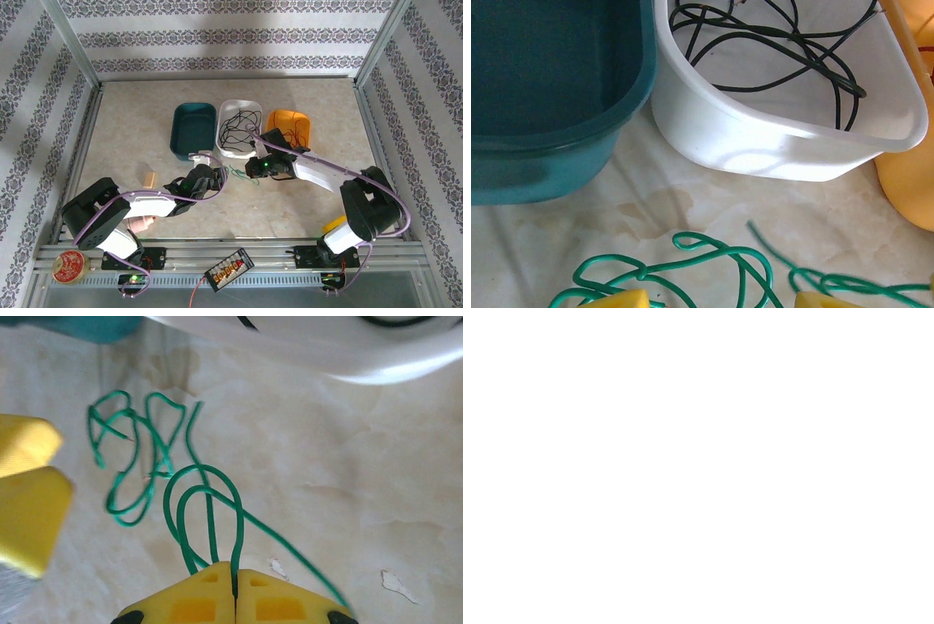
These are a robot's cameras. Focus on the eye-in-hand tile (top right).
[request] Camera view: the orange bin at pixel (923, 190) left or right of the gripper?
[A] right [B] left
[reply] A
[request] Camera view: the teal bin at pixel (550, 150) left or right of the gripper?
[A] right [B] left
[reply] B
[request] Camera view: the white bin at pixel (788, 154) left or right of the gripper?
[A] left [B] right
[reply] B
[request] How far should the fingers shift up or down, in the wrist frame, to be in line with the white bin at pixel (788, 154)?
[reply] 0.8 inches up
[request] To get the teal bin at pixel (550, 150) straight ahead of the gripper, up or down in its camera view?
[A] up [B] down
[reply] A
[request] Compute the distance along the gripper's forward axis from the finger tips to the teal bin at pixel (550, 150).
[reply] 0.6 inches
